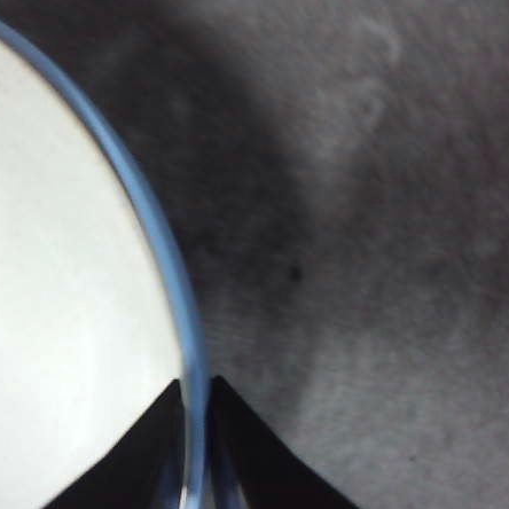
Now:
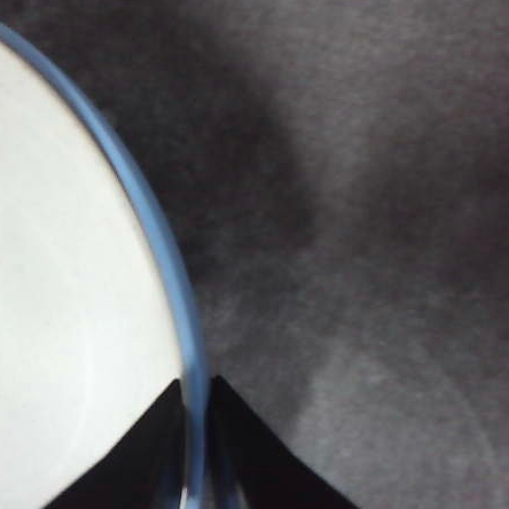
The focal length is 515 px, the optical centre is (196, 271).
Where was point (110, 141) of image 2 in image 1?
moved
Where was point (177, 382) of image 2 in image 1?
on the gripper
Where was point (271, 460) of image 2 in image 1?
on the gripper
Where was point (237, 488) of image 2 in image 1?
on the gripper
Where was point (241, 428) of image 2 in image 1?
on the gripper
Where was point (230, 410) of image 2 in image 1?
on the gripper
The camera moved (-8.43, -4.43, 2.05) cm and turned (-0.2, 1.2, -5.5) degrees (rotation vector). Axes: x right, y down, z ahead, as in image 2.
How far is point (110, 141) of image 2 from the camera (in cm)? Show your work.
Same point in image 1: it moved, so can't triangulate
Estimated depth ≈ 10.9 cm
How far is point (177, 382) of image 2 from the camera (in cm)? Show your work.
Same point in image 1: it moves with the camera, so can't triangulate
Estimated depth ≈ 11.7 cm
